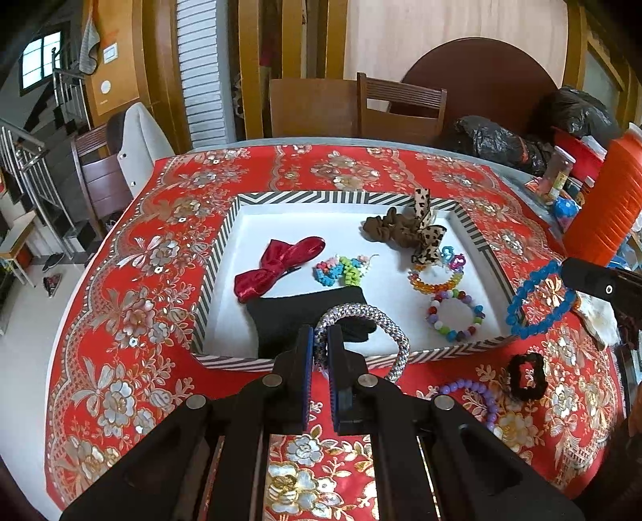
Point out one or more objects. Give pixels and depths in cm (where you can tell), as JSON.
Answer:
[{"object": "black scrunchie", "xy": [526, 377]}, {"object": "blue bracelet", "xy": [538, 301]}, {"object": "silver beaded bracelet", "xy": [385, 325]}, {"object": "orange jug", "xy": [606, 209]}, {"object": "red bow", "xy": [277, 267], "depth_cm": 24.8}, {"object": "white striped tray", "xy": [225, 237], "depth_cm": 27.1}]

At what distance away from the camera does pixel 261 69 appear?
2.526 ft

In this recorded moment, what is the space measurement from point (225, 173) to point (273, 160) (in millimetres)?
103

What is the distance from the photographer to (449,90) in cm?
80.1

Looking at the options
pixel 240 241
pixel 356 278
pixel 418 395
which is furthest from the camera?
pixel 240 241

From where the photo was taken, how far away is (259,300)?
209 millimetres

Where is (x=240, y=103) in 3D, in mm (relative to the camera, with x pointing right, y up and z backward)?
(-395, 803, -954)

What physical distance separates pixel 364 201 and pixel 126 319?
13.67 inches

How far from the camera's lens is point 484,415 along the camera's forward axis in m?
0.167

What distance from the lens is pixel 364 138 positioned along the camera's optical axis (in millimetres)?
857

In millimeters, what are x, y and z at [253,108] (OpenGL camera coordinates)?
(-295, 698, -872)

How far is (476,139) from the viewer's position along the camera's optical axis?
67.1cm

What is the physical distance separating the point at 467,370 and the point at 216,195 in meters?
0.436

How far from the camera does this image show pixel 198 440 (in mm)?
51

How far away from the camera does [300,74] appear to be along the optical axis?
2.555 feet

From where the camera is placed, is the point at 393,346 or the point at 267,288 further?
the point at 267,288

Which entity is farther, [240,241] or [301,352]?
[240,241]

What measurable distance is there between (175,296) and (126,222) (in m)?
0.236
